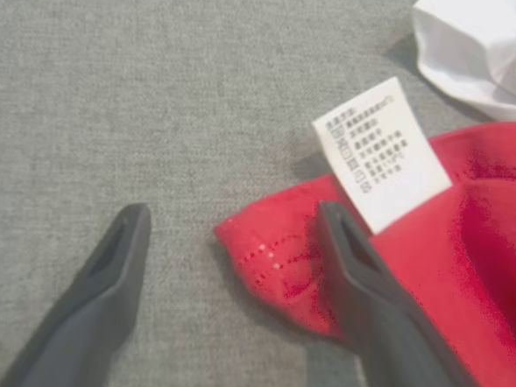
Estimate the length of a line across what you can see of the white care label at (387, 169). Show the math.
Actual size ≈ 3.1 cm
Edges: (351, 99), (409, 211)
Size in the image = √((409 − 351)² + (211 − 99)²) = 126 px
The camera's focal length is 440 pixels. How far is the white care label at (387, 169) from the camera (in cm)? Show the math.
Depth = focal length × actual size ÷ size in the image = 440 × 3.1 ÷ 126 = 10.8 cm
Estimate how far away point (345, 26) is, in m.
0.17
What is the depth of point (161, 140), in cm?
12.1
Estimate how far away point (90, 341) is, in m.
0.07
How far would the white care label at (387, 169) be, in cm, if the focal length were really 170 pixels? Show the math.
Depth = focal length × actual size ÷ size in the image = 170 × 3.1 ÷ 126 = 4.2 cm
